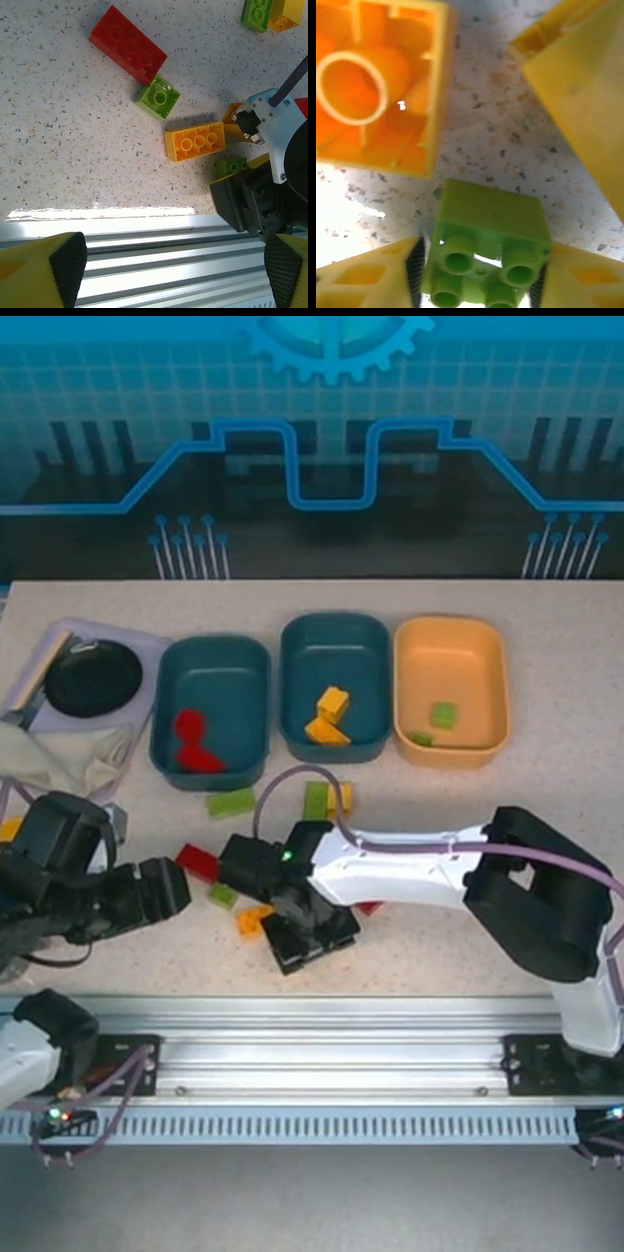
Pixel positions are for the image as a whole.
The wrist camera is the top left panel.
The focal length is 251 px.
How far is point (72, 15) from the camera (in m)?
0.215
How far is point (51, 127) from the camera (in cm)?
22.0
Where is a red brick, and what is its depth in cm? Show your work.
Position in the image: (127, 44)
Opposite edges: (98, 21), (158, 70)
Size in pixels = sqrt((158 - 98)^2 + (70 - 21)^2) = 77 px
Physical size: about 6.4 cm
Distance = focal length * physical size / size in pixels = 251 * 6.4 / 77 = 20.9 cm
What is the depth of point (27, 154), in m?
0.214
